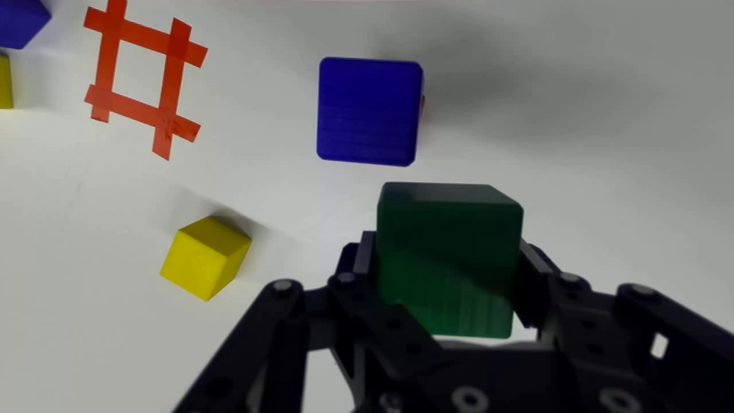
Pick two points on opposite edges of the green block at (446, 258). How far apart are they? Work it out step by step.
Actual size: about 5.0 cm
Endpoints: (378, 255), (517, 263)
Size in the image = sqrt((517 - 378)^2 + (263 - 255)^2) = 139 px
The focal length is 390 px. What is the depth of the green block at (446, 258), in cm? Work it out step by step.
Distance = focal length * actual size / size in the image = 390 * 5.0 / 139 = 14.0 cm
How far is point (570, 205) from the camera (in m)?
0.33
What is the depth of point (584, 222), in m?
0.33
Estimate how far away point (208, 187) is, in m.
0.38
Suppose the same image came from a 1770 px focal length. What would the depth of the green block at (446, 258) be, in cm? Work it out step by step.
Distance = focal length * actual size / size in the image = 1770 * 5.0 / 139 = 63.7 cm
